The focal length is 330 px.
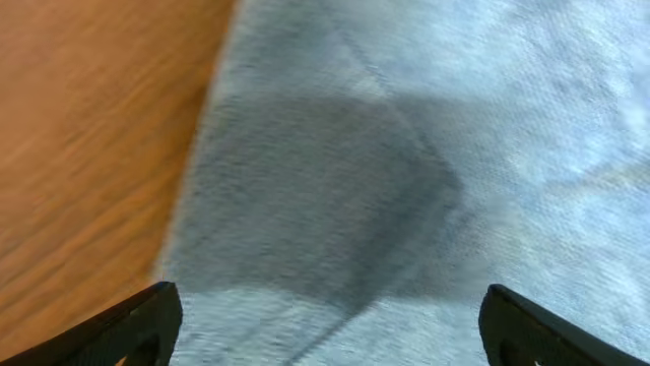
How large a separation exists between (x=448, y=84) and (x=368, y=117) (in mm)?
37

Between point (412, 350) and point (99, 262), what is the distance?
5.96 inches

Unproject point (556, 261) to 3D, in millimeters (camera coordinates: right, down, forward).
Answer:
(92, 32, 132)

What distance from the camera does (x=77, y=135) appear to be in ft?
0.54

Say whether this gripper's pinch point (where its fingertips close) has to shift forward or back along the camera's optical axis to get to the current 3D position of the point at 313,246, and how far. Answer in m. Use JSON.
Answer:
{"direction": "forward", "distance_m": 0.050}

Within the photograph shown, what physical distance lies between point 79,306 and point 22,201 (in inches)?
2.43

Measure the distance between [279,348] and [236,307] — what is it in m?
0.03

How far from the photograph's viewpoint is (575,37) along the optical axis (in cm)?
13.6

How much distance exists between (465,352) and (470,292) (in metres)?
0.03

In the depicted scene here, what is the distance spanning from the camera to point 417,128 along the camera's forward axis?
14.2 centimetres

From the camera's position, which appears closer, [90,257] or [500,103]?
[500,103]

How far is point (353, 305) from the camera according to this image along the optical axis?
14.1 cm

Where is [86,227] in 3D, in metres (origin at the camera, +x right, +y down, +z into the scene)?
(-0.118, 0.021, 0.160)

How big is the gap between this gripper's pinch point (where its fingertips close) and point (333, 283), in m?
0.05

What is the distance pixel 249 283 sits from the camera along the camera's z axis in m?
0.15

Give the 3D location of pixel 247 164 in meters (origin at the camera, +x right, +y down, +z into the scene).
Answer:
(-0.036, -0.009, 0.149)

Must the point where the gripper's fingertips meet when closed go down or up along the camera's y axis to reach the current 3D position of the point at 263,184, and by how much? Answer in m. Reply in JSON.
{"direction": "up", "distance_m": 0.033}

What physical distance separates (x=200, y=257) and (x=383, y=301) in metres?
0.08

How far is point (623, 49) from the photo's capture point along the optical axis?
5.26 inches

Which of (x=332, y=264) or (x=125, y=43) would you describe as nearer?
(x=332, y=264)

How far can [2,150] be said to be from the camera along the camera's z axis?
169 millimetres

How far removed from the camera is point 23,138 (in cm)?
16.8

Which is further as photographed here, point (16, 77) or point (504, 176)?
point (16, 77)

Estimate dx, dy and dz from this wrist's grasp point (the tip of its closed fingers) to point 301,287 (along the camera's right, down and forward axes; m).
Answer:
(-0.011, 0.012, 0.050)

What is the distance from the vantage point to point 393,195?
0.14 meters
